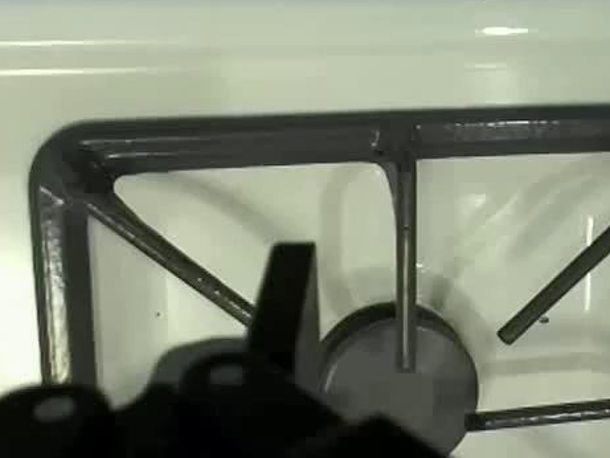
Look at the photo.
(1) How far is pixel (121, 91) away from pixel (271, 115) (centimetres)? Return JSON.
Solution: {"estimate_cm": 5.3}
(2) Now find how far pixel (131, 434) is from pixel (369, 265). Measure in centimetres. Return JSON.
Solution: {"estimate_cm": 28.0}
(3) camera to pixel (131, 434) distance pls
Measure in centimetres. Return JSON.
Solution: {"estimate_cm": 11.7}
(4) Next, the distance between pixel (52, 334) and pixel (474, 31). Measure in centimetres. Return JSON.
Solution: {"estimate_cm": 18.6}
